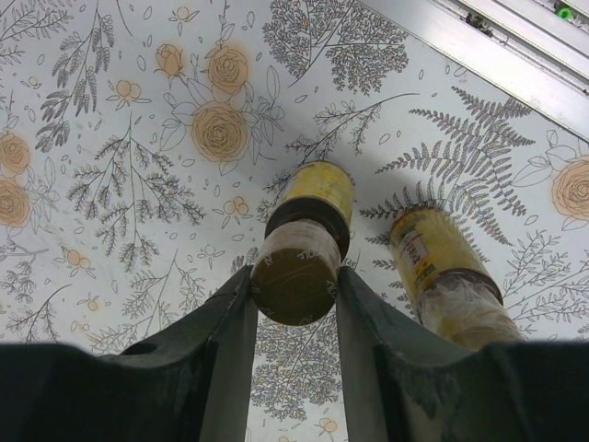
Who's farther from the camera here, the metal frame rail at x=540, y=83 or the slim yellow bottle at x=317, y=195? The metal frame rail is deeper.
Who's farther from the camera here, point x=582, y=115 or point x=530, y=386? Point x=582, y=115 is deeper.
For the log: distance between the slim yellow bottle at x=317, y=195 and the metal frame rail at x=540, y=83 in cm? Roughly 18cm.
